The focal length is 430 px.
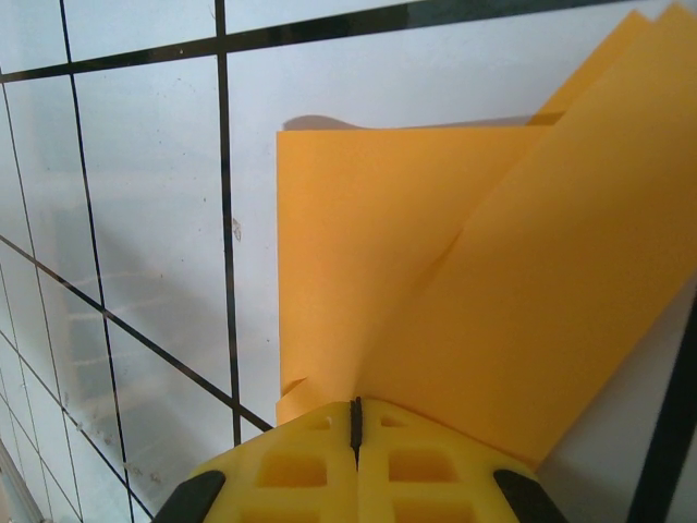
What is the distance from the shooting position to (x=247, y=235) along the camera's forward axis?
10.9 centimetres

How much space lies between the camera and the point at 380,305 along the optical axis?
8.5cm

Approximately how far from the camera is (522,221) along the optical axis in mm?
63

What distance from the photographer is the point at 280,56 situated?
90 mm

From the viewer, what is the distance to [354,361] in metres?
0.09

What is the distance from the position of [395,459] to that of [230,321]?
69mm

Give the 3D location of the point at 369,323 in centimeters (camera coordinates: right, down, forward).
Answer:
(0.4, 1.2, 8.7)

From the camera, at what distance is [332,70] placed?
81 mm

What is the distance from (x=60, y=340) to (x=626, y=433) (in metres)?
0.28

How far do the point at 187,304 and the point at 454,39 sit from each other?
4.33 inches

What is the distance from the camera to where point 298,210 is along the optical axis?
0.09 meters

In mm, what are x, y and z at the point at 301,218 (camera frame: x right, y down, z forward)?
(-10, -10, 94)

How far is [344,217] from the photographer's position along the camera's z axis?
3.38 inches

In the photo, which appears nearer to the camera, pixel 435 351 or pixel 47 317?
pixel 435 351

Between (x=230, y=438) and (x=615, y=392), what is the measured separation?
11.5 cm

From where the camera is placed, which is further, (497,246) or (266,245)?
(266,245)

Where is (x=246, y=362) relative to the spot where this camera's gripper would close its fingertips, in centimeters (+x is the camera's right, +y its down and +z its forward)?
(-3.1, -0.7, 2.9)

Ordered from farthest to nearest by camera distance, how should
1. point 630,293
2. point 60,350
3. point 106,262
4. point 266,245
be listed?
point 60,350 → point 106,262 → point 266,245 → point 630,293

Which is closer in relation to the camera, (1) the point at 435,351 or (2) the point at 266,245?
(1) the point at 435,351

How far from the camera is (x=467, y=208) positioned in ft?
0.22

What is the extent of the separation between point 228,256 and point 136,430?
12.8cm

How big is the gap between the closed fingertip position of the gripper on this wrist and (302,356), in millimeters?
21

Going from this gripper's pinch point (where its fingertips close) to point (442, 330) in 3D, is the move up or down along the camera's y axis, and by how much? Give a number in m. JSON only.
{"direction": "up", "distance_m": 0.023}

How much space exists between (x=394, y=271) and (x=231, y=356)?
2.68 inches

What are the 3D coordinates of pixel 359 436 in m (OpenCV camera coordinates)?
(0.002, 0.029, 0.073)

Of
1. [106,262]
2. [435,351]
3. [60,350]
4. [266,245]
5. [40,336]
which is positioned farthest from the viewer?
[40,336]

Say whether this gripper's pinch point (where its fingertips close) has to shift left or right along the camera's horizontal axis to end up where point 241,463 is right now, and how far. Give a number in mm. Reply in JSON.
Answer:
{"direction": "left", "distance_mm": 19}
